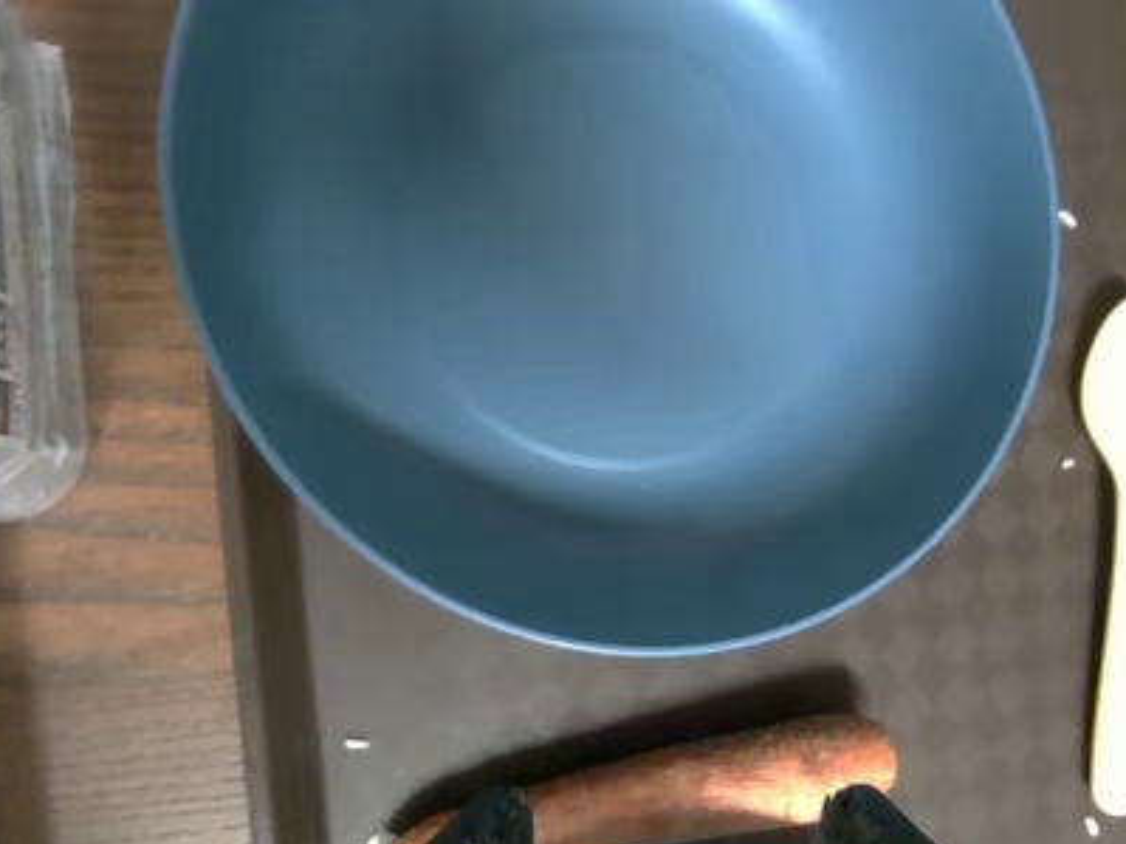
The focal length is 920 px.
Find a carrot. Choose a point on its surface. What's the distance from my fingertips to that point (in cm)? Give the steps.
Where the fingertips would meet: pixel (661, 834), depth ≈ 9.5 cm
Carrot: pixel (749, 780), depth ≈ 22.9 cm
Forward = object depth − fingertip depth = 22.9 − 9.5 = 13.4 cm
Right of the fingertips ≈ 2.1 cm
Down from the fingertips ≈ 3.4 cm
Total distance = √(forward² + right² + down²) = √(13.4² + 2.1² + 3.4²) = 14.0 cm
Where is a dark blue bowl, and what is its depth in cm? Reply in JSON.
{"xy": [616, 249], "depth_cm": 24.4}
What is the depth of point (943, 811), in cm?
27.3
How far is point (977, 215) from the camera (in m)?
0.240
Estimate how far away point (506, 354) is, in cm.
23.5
